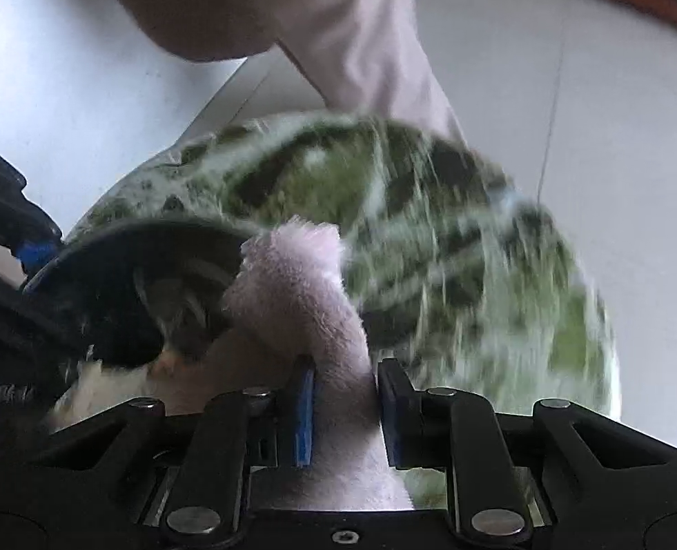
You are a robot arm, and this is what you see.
What's the z-distance of pixel x=527, y=96 from the camera, in cm? Roughly is fine. Reply in plain English.
98cm.
which one closer to camera, pixel x=557, y=431 or pixel x=263, y=221? Reply in plain English.
That's pixel x=557, y=431.
closest to cam between pixel x=174, y=309 and pixel x=337, y=383? Reply in plain English.
The closer one is pixel x=337, y=383.
What's the distance to pixel x=320, y=188 from the camera position, in cm? Roughly is fine. Reply in plain English.
26cm, roughly.
the depth at pixel x=289, y=270, in cm? Roughly is fine. Reply in plain English.
It's about 14cm away.
Estimate the real-world distance between pixel x=527, y=96 and pixel x=320, y=188. Use cm. Roughly is fine. Reply in plain English.
About 89cm apart.
